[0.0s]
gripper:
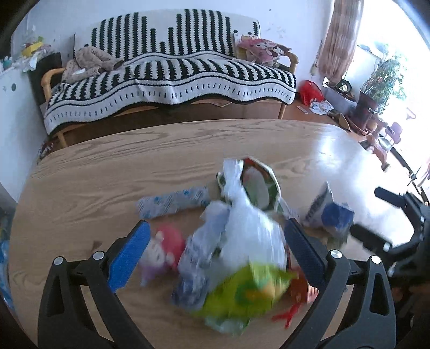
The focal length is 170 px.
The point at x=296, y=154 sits 370 millimeters from the camera.
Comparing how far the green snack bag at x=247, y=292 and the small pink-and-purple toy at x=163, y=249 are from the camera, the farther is the small pink-and-purple toy.
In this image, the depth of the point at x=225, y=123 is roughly 416 millimeters.
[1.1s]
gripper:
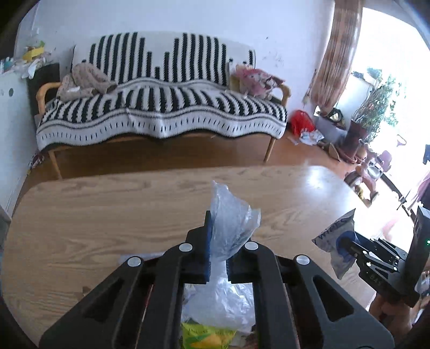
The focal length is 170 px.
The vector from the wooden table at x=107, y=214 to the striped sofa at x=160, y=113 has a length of 611 millimeters.
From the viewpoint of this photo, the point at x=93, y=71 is 755 millimeters away.
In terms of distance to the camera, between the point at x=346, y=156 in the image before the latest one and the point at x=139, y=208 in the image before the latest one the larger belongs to the point at x=346, y=156 in the image before the latest one.
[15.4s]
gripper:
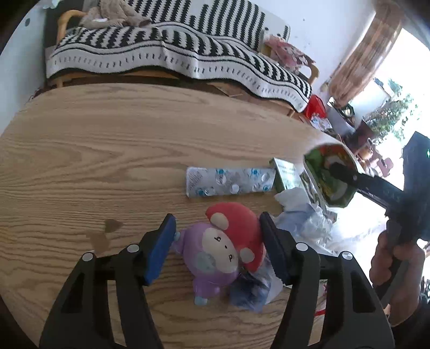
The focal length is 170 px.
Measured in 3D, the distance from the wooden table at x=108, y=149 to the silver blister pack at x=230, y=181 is 155 millimeters.
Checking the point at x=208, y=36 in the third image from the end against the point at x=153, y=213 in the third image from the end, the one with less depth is the point at x=153, y=213 in the third image from the end.
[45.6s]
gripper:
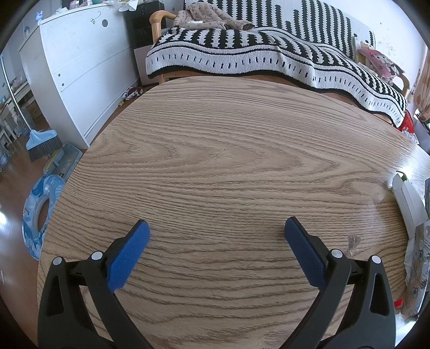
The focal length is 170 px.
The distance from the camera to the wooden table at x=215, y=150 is 165 millimeters.
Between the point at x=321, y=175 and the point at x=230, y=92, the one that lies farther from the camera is the point at x=230, y=92.
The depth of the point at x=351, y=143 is 175 millimeters.
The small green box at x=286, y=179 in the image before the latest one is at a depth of 234 millimeters.
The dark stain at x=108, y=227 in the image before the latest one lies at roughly 126 millimeters from the camera.
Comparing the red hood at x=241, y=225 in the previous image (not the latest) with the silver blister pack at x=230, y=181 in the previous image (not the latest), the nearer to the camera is the red hood.
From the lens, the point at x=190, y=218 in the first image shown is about 235 millimeters away.
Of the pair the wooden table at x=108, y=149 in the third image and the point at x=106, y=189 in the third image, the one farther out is the wooden table at x=108, y=149 in the third image.
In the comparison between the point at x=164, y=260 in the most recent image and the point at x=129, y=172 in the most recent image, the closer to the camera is the point at x=164, y=260 in the most recent image.
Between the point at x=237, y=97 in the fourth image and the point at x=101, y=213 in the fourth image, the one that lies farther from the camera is the point at x=237, y=97 in the fourth image.
